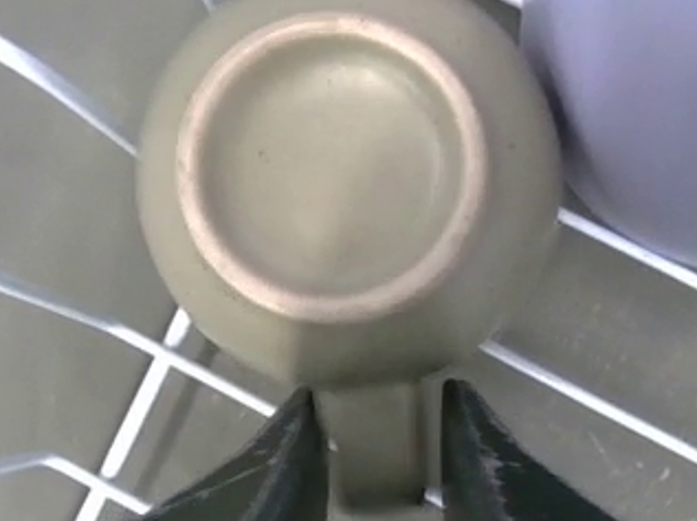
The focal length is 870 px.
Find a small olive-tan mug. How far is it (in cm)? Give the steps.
Pixel: (350, 183)
Edges: (147, 117), (511, 307)
Size in the image = √((511 - 147)² + (307 - 117)²) = 411 px
Real size ≈ 5.6 cm
Distance = focal length · real size / size in the image = 870 · 5.6 / 411 = 11.9 cm
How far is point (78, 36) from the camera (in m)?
0.190
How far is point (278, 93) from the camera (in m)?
0.110
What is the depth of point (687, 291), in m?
0.177
